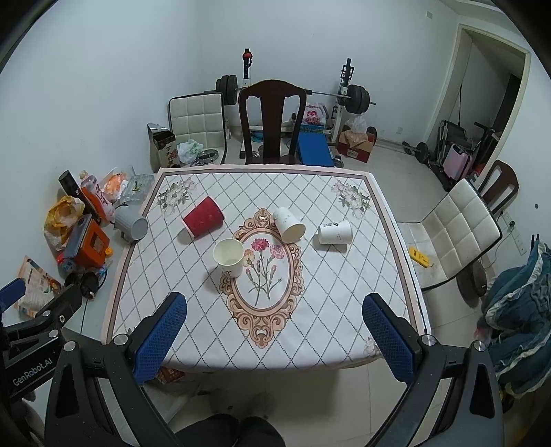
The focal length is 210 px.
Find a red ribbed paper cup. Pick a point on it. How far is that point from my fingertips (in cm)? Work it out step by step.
Where the fingertips would meet: at (275, 292), depth ~ 12.9 cm
Red ribbed paper cup: at (203, 217), depth ~ 57.5 cm
Forward = object depth - fingertip depth = 57.5 - 12.9 = 44.6 cm
Right of the fingertips ~ -19.7 cm
Down from the fingertips ~ -8.4 cm
Straight-line distance = sqrt(forward**2 + right**2 + down**2) = sqrt(44.6**2 + (-19.7)**2 + (-8.4)**2) = 49.5 cm
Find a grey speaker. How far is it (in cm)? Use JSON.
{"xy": [132, 224], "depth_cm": 53.6}
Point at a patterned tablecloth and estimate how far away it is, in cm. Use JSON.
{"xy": [207, 323], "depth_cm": 46.4}
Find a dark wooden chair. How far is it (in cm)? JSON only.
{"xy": [272, 120], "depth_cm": 123.7}
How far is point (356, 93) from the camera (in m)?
1.64
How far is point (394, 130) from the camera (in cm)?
233.8
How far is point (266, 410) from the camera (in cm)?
81.3
